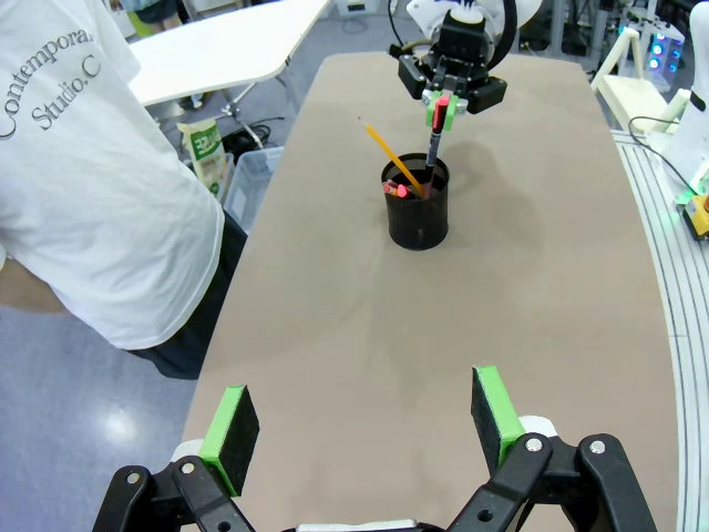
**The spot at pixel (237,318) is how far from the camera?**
The spot at pixel (237,318) sits 51.9 centimeters from the camera.

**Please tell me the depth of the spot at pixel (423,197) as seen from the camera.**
The spot at pixel (423,197) has a depth from the camera of 48.2 centimeters.

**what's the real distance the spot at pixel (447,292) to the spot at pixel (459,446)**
The direct distance between the spot at pixel (447,292) and the spot at pixel (459,446) works out to 18.9 centimeters.

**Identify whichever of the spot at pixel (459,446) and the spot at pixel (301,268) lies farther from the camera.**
Looking at the spot at pixel (459,446) and the spot at pixel (301,268), the one further back is the spot at pixel (301,268).

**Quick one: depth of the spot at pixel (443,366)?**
The camera sees the spot at pixel (443,366) at a depth of 44.3 centimeters.

